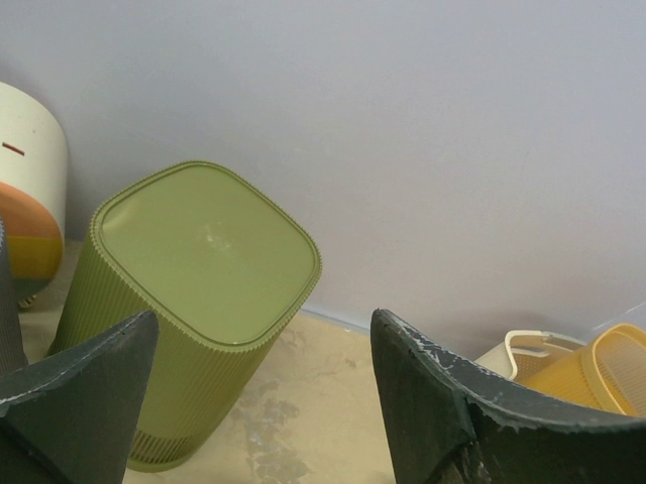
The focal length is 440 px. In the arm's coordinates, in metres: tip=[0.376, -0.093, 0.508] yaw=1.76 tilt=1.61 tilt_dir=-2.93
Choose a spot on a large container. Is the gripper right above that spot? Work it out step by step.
Large container: pixel (197, 254)
Spot straight below the gripper: (144, 477)
Error right in the picture ~ 0.004 m
Error up in the picture ~ 0.194 m
Picture right, in the arm's axes = (cos(yaw), sin(yaw)) = (cos(1.76), sin(1.76)) = (-0.188, 0.982)
Picture up, in the arm's axes = (-sin(yaw), cos(yaw)) = (-0.982, -0.188)
Move = error right * picture right + error up * picture up = 0.004 * (-0.188, 0.982) + 0.194 * (-0.982, -0.188) = (-0.191, -0.033) m
Goal = tip + move = (0.376, -0.093) + (-0.191, -0.033) = (0.185, -0.126) m
Distance to move = sqrt((-0.191)**2 + (-0.033)**2) = 0.194 m
Lined up (within 0.02 m)? 0.194 >= 0.02, so no
